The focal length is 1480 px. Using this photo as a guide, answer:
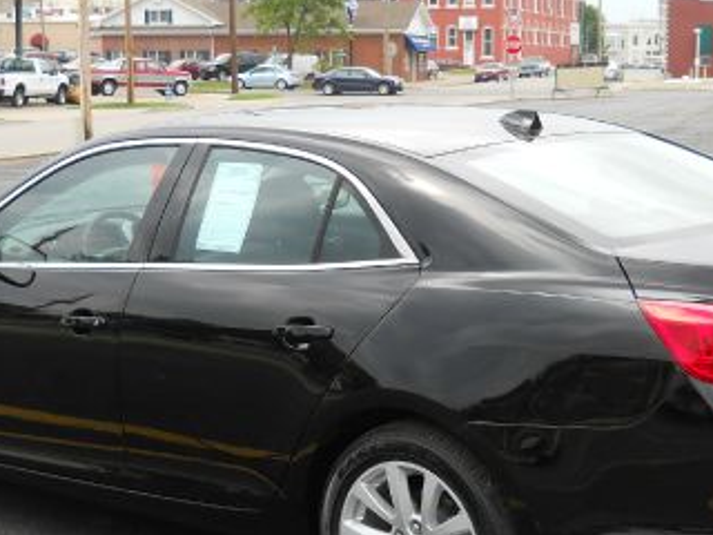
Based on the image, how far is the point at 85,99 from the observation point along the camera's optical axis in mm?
32541

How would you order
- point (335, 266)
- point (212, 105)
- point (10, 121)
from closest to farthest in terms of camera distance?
point (335, 266) < point (10, 121) < point (212, 105)

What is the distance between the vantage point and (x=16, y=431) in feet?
17.0

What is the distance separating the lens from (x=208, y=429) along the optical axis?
14.8 feet

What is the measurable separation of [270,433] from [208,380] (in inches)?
11.4

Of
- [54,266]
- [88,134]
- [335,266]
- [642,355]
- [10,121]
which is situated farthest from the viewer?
[10,121]

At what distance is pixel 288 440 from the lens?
169 inches

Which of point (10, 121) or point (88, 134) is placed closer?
point (88, 134)

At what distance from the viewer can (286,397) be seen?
169 inches

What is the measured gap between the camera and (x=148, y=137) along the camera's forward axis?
16.6 feet

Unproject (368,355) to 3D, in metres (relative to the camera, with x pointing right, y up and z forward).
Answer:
(0.03, -0.24, 4.08)

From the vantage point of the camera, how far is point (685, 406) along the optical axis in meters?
3.59

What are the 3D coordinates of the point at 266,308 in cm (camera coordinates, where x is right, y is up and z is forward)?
(-27, -12, 438)

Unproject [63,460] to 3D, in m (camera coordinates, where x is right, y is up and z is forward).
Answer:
(-1.00, -0.65, 5.02)

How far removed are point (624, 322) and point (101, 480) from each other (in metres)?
2.01

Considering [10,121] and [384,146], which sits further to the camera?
[10,121]

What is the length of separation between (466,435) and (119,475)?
1.45m

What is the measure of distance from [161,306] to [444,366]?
44.7 inches

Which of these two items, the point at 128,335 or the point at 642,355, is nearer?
the point at 642,355

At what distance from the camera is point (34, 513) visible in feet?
18.8

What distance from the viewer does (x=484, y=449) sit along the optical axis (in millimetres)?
3839

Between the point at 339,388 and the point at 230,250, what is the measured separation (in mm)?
706

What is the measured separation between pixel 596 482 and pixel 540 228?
30.0 inches
